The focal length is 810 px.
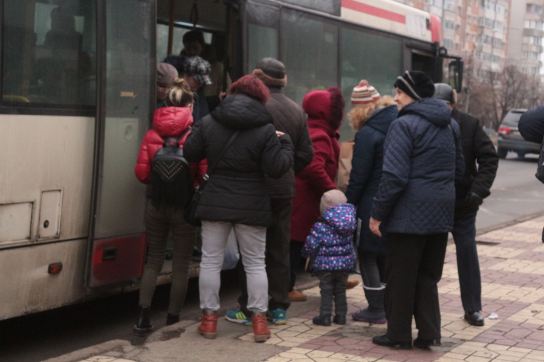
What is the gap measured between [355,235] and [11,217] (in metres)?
3.50

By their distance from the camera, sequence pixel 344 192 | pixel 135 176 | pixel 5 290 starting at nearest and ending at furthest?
pixel 5 290, pixel 135 176, pixel 344 192

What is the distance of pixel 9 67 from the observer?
16.0 feet

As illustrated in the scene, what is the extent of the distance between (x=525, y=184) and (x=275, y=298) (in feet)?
51.3

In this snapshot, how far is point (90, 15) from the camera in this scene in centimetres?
541

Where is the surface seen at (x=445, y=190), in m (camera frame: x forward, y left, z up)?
(5.08, -1.09, -0.06)

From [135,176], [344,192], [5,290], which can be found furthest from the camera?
[344,192]

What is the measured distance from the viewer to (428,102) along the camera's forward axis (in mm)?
5203

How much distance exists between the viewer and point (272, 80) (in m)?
5.93

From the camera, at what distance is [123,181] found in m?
5.68

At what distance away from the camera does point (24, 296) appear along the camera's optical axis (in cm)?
505

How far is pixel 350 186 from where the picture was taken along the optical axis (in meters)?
6.03

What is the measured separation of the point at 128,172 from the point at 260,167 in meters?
1.02

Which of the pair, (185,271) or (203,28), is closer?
(185,271)

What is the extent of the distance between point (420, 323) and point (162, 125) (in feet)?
7.20

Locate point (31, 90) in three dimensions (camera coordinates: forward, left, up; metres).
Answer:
(5.01, 1.49, 0.56)

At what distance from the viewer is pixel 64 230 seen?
17.3 feet

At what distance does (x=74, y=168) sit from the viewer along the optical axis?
5309 mm

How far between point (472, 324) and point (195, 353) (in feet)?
7.06

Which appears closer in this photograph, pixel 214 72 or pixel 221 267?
pixel 221 267

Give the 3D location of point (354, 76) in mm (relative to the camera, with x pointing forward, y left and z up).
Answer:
(8938, -913, 1154)

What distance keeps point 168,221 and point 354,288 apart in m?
2.38

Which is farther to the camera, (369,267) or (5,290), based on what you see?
(369,267)
